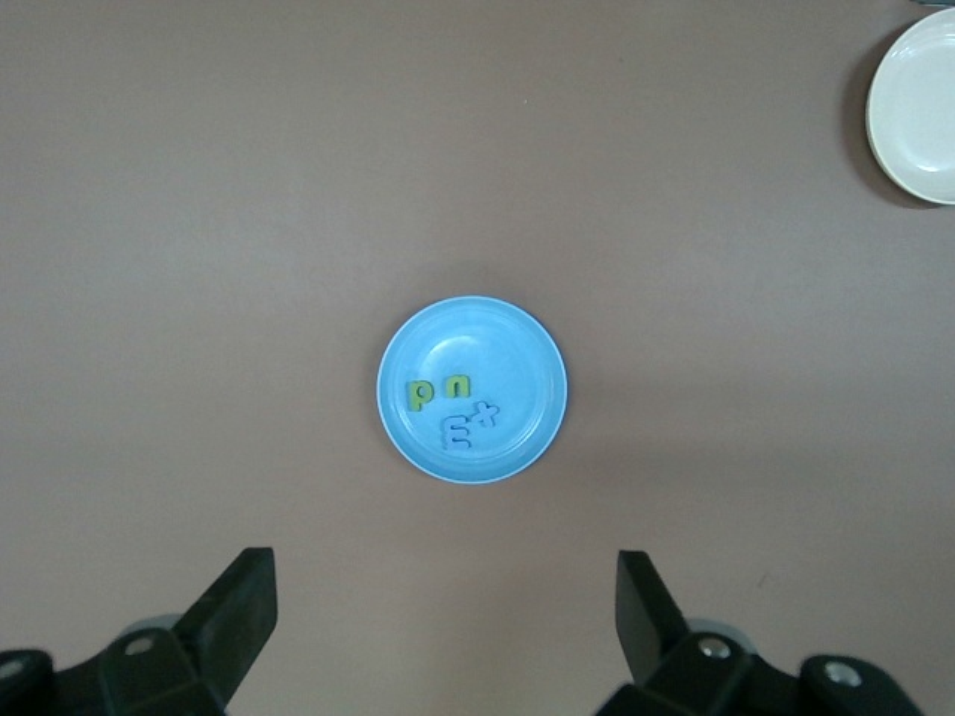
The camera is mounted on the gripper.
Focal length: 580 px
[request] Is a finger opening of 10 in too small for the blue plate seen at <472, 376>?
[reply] No.
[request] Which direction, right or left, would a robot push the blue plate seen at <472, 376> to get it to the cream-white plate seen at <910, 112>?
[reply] Right.
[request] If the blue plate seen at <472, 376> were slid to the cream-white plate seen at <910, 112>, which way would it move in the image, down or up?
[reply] Up.
